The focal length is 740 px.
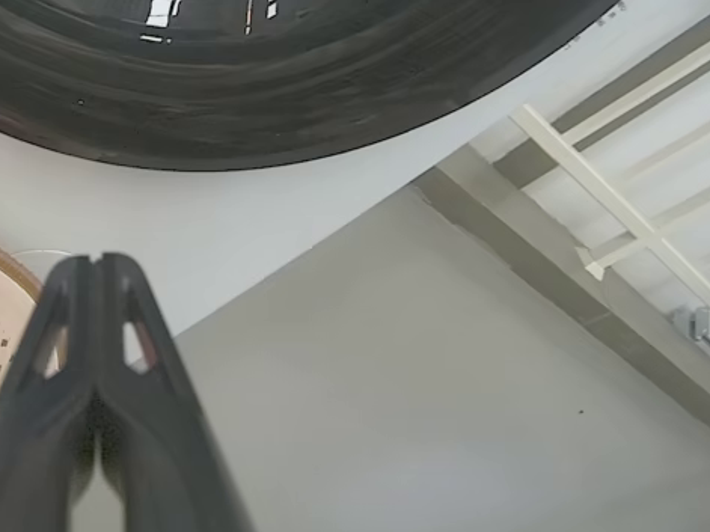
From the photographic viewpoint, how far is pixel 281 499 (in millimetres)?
801

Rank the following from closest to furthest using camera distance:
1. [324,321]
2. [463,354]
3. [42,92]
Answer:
1. [42,92]
2. [324,321]
3. [463,354]

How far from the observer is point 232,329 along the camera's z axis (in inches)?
34.96

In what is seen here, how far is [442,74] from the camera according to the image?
16.03 inches

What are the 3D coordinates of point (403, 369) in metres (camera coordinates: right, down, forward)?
(0.066, 0.155, 1.181)

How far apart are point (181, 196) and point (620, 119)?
4.976 feet

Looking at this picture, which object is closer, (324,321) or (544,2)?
(544,2)

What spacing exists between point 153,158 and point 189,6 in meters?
0.09

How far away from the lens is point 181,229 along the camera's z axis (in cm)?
51.7

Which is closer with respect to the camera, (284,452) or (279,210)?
(279,210)

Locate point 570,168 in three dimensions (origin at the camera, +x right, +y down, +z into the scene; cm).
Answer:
(47.1, -22.6, 185.8)

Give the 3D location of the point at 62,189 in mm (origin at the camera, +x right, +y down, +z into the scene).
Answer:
(-193, -50, 468)

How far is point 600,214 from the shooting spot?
80.95 inches

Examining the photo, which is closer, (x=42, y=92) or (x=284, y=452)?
(x=42, y=92)

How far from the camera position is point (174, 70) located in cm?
38.3

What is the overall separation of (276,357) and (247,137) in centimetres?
54.7

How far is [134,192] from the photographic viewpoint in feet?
1.58

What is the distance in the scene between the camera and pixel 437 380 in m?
1.26

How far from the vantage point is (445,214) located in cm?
171.9

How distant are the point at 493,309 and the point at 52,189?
4.163 ft

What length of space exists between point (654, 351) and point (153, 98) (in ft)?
6.43

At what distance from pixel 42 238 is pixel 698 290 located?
199.8 cm

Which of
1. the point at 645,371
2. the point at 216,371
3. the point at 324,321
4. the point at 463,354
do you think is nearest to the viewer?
the point at 216,371
